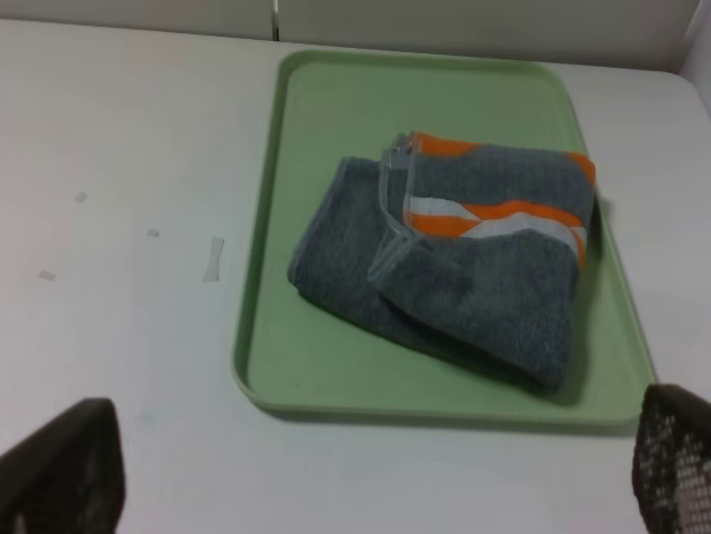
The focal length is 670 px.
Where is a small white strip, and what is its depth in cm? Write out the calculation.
Location: (420, 206)
Edges: (409, 204), (467, 210)
Size in the image = √((467 − 409)² + (210 − 204)²) = 58 px
True size ≈ 4.0 cm
Distance from the camera = focal length × true size / size in the image = 670 × 4.0 / 58 = 46.2 cm
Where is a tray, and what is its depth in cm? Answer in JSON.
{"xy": [304, 362], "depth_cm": 42.1}
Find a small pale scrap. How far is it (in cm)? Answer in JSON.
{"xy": [213, 267], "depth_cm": 46.4}
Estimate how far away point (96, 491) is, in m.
0.098
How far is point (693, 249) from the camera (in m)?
0.515
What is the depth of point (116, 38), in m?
0.618
